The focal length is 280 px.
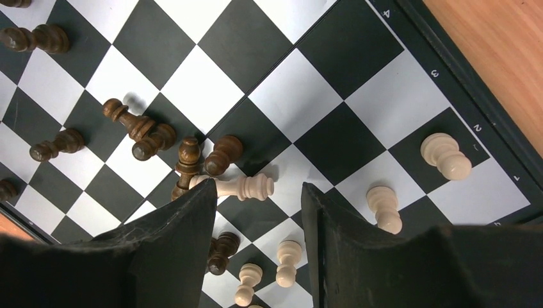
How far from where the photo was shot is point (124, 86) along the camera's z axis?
0.16 meters

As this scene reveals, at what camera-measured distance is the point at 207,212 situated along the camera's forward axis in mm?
124

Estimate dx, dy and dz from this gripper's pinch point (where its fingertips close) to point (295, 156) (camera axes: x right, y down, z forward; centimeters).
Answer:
(2.1, -1.5, 0.7)

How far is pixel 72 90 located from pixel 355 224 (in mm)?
179

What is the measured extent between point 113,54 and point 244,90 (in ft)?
0.25

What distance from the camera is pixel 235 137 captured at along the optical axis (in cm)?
15.7

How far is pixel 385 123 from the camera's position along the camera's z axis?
0.459 ft

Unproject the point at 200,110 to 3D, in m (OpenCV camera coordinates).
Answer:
(-0.039, -0.024, 0.156)

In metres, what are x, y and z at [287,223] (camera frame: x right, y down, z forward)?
(0.012, 0.046, 0.177)

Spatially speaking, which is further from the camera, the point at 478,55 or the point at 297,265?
the point at 297,265

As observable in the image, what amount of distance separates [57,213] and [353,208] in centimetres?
22.5

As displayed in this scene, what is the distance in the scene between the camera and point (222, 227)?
0.617 ft

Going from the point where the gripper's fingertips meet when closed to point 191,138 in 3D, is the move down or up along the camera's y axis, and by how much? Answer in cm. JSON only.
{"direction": "up", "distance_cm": 2.6}

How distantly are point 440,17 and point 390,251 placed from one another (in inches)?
5.46

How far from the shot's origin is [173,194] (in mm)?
166

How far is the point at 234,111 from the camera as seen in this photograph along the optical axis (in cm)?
15.3

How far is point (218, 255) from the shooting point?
0.17m

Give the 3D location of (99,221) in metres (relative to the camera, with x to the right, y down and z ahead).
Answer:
(-0.131, 0.053, 0.211)

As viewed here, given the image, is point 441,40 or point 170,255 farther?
point 441,40

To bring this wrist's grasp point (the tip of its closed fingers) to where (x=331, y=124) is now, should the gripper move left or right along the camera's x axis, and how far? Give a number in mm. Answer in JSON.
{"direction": "right", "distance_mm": 39}

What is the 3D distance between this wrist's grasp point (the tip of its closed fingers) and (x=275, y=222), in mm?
41

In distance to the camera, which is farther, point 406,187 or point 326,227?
point 406,187

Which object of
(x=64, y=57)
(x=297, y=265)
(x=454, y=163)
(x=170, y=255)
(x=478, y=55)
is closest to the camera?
(x=170, y=255)

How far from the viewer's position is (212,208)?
13.7cm

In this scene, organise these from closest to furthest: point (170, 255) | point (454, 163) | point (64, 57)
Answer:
point (170, 255)
point (454, 163)
point (64, 57)

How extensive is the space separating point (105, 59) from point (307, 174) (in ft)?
0.43

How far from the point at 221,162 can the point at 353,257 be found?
0.314ft
